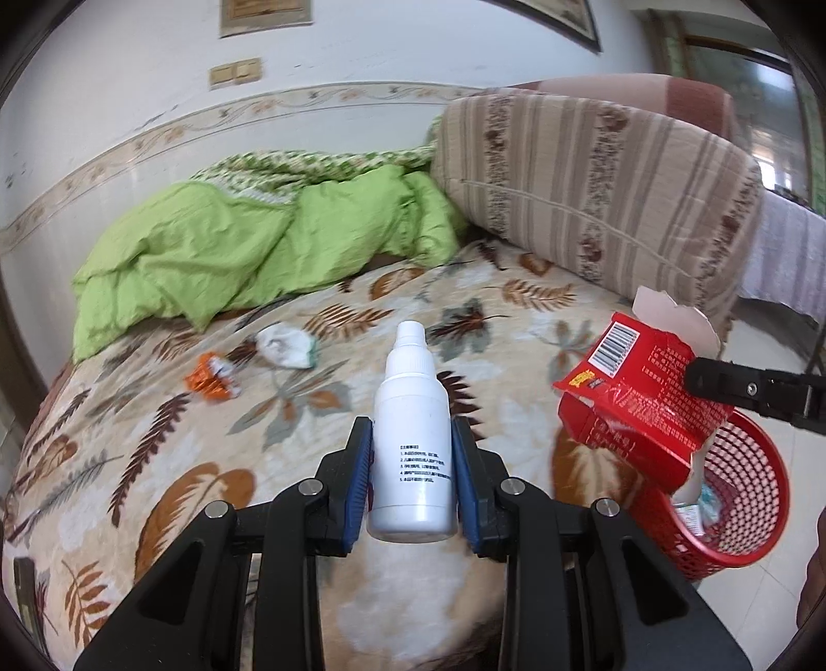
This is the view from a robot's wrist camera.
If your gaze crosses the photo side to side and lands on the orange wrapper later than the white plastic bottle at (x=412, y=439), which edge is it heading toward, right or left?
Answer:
left
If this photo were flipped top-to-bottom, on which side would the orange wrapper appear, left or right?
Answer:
left
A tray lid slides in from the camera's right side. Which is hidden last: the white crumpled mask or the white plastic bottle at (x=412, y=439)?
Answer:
the white crumpled mask
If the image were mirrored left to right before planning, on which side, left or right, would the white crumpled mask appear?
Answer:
right
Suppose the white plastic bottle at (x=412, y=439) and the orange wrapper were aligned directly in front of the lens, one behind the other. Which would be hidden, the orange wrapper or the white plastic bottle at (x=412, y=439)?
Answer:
the orange wrapper
